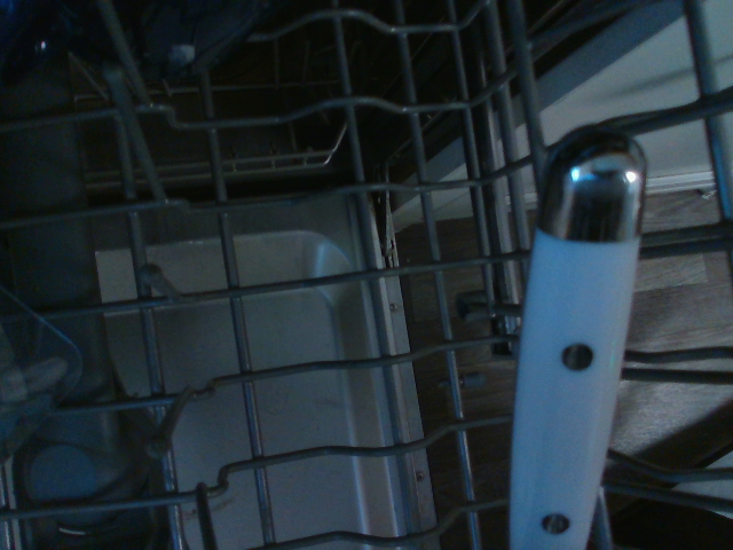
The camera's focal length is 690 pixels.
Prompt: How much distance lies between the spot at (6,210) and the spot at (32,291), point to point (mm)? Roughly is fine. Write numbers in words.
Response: Twenty-six millimetres.

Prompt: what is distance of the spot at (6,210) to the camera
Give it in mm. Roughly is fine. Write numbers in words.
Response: Two hundred sixteen millimetres.

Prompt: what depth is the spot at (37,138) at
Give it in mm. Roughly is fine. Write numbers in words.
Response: Two hundred nineteen millimetres.

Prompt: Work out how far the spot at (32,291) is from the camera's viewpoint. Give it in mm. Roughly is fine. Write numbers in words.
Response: Two hundred sixteen millimetres.

